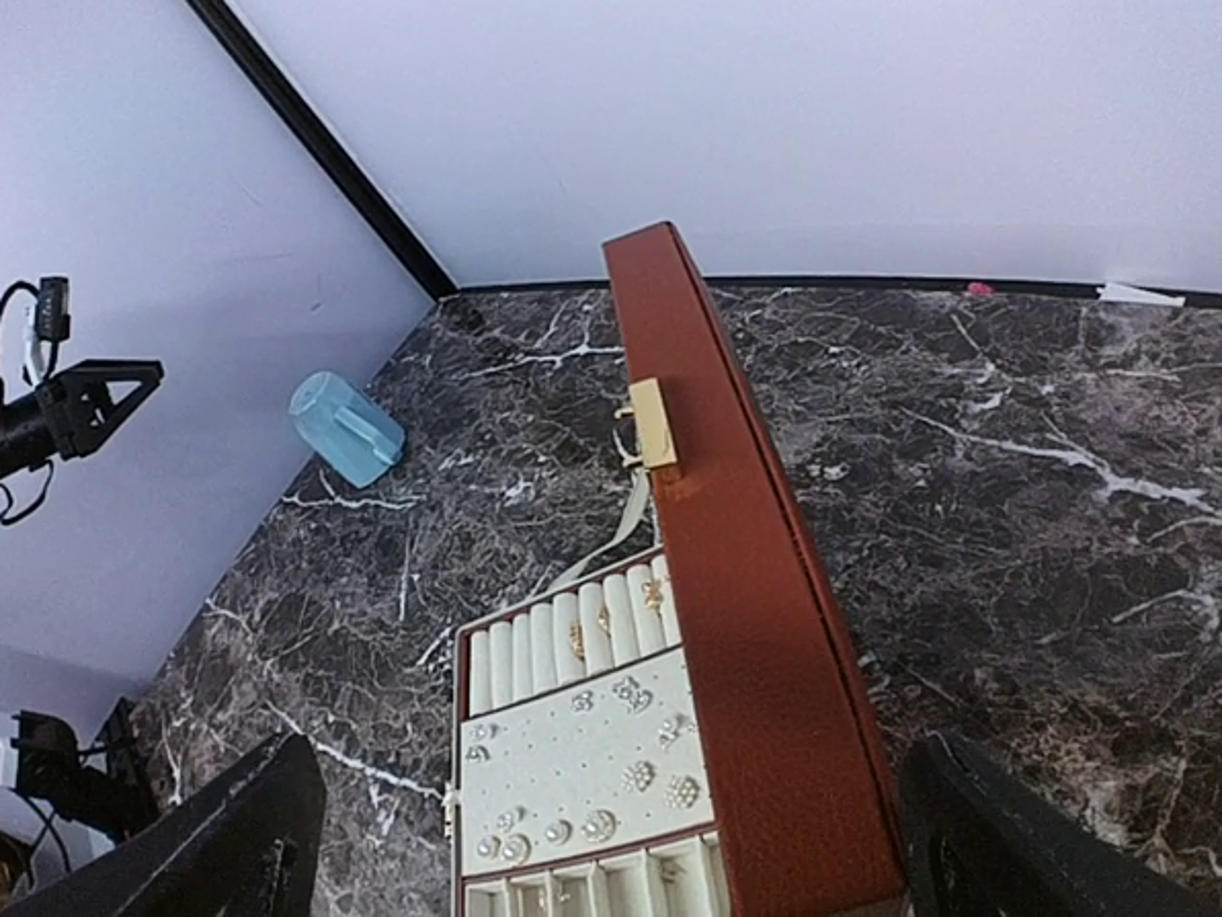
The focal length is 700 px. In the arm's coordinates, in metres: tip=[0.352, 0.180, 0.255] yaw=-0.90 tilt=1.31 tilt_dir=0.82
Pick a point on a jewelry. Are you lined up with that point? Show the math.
Jewelry: at (597, 825)
Where the gripper would land, going straight down: (881, 911)
Gap right in the picture ≈ -0.108 m
Gap up in the picture ≈ 0.050 m
Picture right, in the arm's axes = (cos(yaw), sin(yaw)) = (cos(-0.90), sin(-0.90)) = (0.622, -0.783)
Picture up, in the arm's axes = (-sin(yaw), cos(yaw)) = (0.783, 0.622)
Move = gap right × picture right + gap up × picture up = -0.108 × (0.622, -0.783) + 0.050 × (0.783, 0.622) = (-0.028, 0.116) m
New position = tip + move = (0.352, 0.180) + (-0.028, 0.116) = (0.324, 0.296) m
Length of the move = √((-0.028)² + 0.116²) = 0.119 m
Lined up (within 0.02 m)? 0.119 ≥ 0.02, so no
